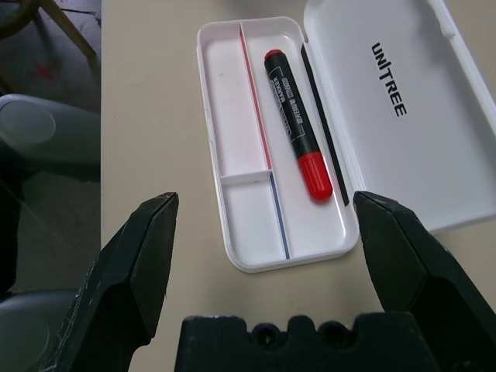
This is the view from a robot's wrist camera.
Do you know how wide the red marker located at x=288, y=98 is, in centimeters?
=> 1.7 centimeters
